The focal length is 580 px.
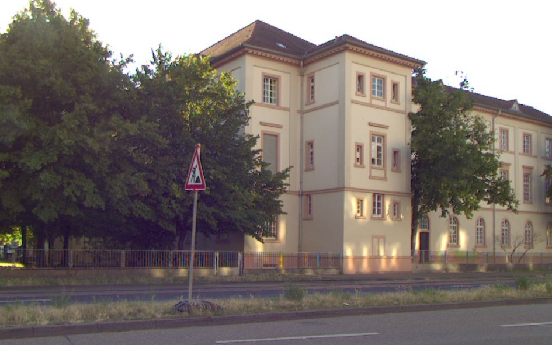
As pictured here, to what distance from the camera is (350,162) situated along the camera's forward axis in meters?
34.6

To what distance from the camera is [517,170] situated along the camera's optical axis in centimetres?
5364

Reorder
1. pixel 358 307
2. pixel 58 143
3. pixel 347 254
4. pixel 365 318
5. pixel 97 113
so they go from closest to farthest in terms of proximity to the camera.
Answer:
pixel 365 318 < pixel 358 307 < pixel 58 143 < pixel 97 113 < pixel 347 254

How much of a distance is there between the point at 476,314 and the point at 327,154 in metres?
23.3

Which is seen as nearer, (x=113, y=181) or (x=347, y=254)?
(x=113, y=181)

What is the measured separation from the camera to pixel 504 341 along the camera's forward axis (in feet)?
28.9

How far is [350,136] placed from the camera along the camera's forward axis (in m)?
34.7

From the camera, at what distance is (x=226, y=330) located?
8842 millimetres

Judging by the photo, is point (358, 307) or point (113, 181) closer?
point (358, 307)

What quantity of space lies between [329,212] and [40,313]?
2639cm

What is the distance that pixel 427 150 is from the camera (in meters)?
34.8

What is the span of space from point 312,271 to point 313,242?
6.55 meters

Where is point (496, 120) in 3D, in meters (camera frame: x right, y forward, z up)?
(18.53, 52.20, 4.11)

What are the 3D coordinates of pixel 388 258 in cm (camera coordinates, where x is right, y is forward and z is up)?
(681, 3582, -511)

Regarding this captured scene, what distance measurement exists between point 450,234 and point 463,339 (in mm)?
39995

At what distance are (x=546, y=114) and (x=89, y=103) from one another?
5037 cm

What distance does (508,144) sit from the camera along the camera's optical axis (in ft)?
174

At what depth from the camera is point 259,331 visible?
879 centimetres

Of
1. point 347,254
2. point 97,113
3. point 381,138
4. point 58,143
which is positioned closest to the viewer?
point 58,143

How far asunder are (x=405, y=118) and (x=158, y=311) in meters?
30.5

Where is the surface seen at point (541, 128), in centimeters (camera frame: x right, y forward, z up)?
(2407, 5658, 366)

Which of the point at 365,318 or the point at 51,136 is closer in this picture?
the point at 365,318

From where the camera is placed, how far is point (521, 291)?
16.1m
